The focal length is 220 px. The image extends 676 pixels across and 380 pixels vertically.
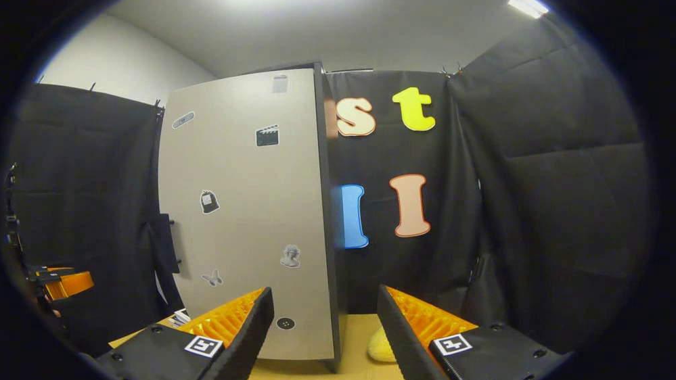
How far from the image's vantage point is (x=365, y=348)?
56.8cm

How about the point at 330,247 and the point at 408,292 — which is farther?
the point at 408,292

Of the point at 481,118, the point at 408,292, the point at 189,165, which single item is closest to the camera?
the point at 189,165

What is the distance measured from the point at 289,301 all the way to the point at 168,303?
114.3 centimetres

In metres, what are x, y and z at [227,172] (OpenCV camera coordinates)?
(-0.204, -0.040, 0.360)

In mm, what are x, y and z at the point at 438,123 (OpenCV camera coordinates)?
(511, -383, 960)

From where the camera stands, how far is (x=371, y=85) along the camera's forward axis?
0.983 meters

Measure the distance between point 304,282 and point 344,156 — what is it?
0.690 metres

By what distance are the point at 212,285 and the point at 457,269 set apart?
3.273 feet

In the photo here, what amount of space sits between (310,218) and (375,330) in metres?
0.691

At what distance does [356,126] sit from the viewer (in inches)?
37.96

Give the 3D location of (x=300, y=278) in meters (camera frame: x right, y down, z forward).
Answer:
(-0.072, 0.193, 0.380)

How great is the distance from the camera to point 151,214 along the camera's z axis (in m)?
0.841

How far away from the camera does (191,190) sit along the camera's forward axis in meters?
0.354

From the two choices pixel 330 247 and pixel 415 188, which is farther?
pixel 415 188

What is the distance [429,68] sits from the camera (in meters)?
1.023

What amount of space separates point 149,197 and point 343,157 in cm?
107.1

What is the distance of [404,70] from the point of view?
3.369 feet

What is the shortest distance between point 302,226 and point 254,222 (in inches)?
3.48

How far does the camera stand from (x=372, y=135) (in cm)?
96.5

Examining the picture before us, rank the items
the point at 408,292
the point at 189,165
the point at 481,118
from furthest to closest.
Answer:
the point at 408,292 > the point at 481,118 > the point at 189,165

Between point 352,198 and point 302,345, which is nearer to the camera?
point 302,345

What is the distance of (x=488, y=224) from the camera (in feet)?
2.553
